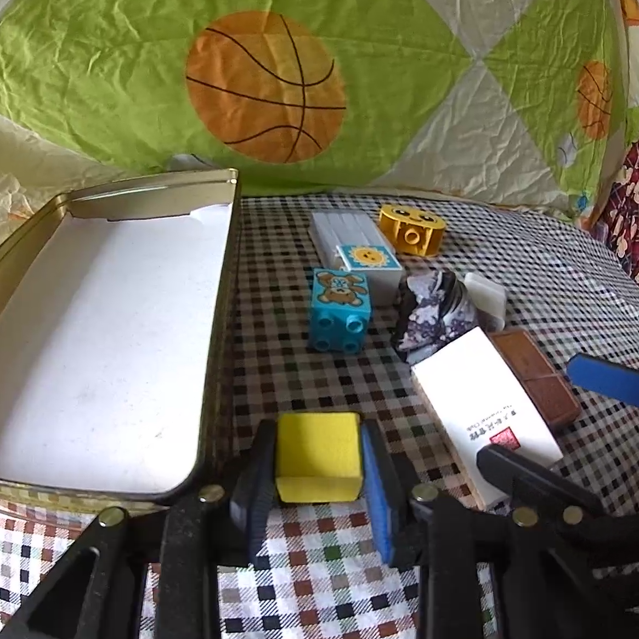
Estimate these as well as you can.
The longest measurement of the blue bear brick at (340, 310) is around five centimetres.
The blue bear brick at (340, 310) is approximately three centimetres in width.
The distance of the blue bear brick at (340, 310) from the yellow cube at (319, 466) is about nine centimetres.
